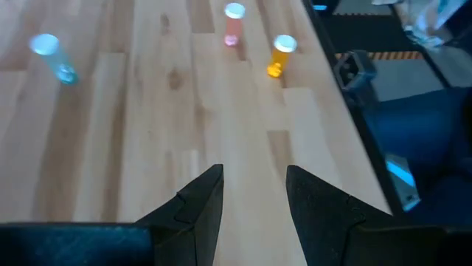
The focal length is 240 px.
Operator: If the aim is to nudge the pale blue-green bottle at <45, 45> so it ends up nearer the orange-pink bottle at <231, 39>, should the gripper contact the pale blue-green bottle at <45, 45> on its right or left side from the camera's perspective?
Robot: Left.
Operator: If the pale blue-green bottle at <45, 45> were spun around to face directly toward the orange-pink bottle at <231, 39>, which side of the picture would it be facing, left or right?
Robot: Right.
